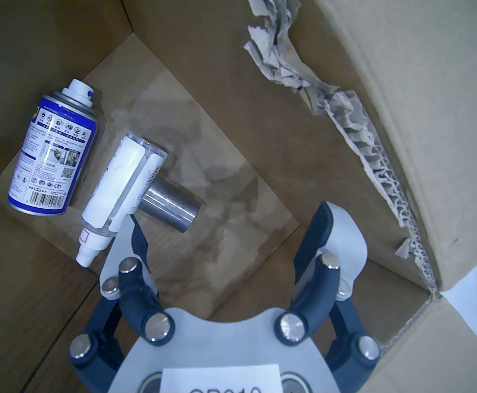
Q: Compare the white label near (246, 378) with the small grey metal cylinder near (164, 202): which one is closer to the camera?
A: white label
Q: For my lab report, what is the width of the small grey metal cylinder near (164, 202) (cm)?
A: 3.5
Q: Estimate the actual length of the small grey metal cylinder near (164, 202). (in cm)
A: 5.1
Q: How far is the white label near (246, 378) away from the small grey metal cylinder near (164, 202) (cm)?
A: 14.8
